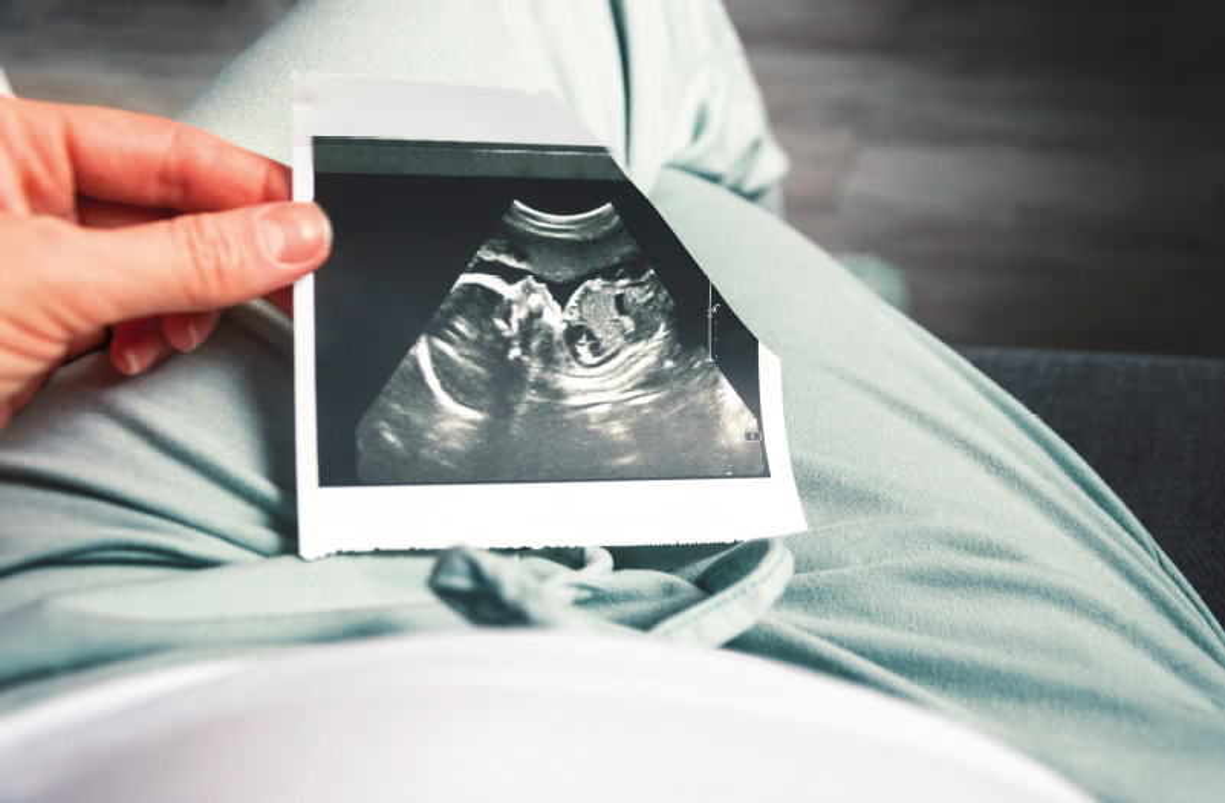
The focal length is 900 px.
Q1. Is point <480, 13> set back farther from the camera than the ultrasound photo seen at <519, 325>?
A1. yes

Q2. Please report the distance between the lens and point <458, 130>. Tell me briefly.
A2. The distance from the camera to point <458, 130> is 21.9 centimetres.

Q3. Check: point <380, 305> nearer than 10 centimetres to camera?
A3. no

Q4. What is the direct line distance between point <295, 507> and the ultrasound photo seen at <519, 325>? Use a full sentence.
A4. Measured in 3D, the distance from point <295, 507> to the ultrasound photo seen at <519, 325> is 6.6 centimetres.

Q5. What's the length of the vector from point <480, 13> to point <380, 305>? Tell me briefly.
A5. The distance of point <480, 13> from point <380, 305> is about 9.7 centimetres.

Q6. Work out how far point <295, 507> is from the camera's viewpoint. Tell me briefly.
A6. Judging by eye, point <295, 507> is 20.6 centimetres from the camera.

